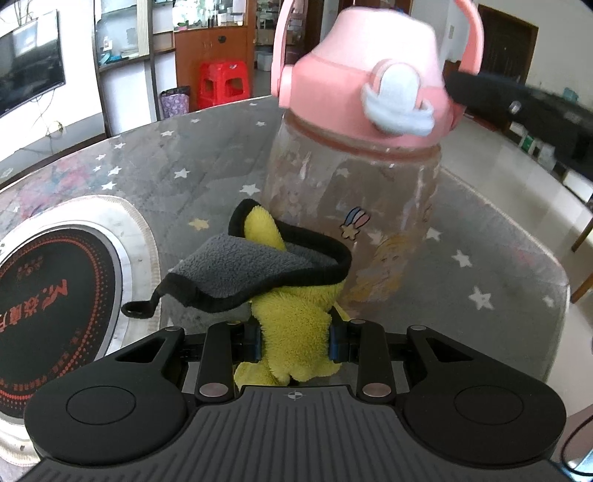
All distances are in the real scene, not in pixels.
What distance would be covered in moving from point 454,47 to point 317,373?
472.7cm

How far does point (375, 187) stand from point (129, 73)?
2.31 m

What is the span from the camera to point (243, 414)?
56mm

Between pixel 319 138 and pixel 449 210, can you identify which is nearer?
pixel 319 138

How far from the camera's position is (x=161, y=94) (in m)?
1.72

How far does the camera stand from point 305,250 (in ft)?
0.40

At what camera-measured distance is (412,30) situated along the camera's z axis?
0.278 ft

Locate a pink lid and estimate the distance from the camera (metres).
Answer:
[370,81], 0.096 metres

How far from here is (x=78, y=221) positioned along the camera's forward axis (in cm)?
26.7

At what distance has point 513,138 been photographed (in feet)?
10.42

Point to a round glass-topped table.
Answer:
(500, 259)

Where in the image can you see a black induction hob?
(48, 307)

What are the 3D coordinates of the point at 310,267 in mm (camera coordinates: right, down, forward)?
(6, 9, 108)

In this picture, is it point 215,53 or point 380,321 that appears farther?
point 215,53

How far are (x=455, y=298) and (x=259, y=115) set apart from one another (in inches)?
18.33

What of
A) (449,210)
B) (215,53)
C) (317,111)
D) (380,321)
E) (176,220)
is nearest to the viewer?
(317,111)

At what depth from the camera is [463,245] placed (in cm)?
28.9

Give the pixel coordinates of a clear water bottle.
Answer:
(355, 207)

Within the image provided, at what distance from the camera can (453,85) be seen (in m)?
0.10

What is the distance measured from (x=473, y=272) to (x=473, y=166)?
104.54 inches

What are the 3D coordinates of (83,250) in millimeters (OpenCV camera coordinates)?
(-230, 7, 238)
